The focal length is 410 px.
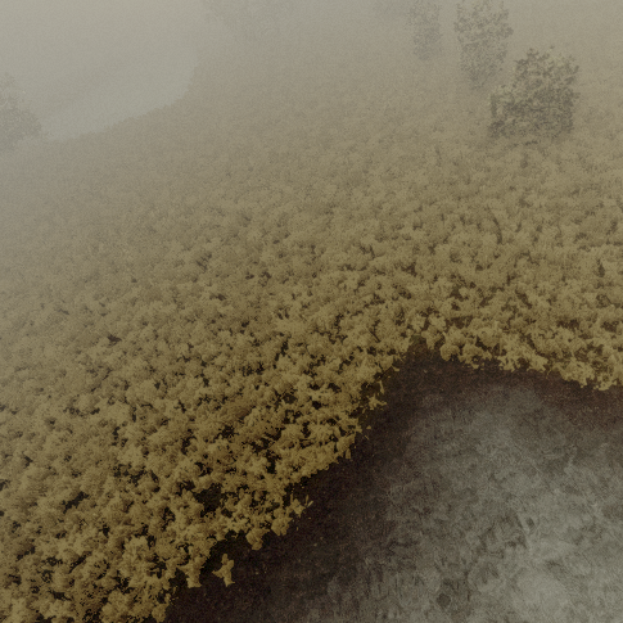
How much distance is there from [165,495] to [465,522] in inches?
265

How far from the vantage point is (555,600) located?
680 centimetres

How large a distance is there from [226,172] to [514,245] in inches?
627

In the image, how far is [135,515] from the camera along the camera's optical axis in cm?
970

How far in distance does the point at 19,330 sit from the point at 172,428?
1062 cm

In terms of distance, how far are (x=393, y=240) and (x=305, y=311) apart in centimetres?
385

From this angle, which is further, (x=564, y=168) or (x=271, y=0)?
(x=271, y=0)

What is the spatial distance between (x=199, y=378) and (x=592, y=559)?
31.7ft

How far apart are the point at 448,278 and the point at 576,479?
6.04 meters

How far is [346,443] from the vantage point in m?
9.51

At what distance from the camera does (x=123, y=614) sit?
8.75 m

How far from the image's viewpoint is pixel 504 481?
26.6ft

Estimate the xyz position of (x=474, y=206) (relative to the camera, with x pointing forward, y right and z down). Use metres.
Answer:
(13.12, 5.46, -3.53)

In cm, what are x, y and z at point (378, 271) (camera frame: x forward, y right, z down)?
(1319, 222, -134)

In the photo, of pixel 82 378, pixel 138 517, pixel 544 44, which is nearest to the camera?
pixel 138 517

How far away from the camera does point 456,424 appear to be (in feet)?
30.0

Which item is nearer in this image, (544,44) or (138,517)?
(138,517)

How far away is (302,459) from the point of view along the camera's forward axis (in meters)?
9.68

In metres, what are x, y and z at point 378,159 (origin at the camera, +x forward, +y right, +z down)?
(17.37, 2.96, -6.66)

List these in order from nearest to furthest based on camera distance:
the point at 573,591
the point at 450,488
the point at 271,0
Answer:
1. the point at 573,591
2. the point at 450,488
3. the point at 271,0

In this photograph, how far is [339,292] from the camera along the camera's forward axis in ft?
42.1
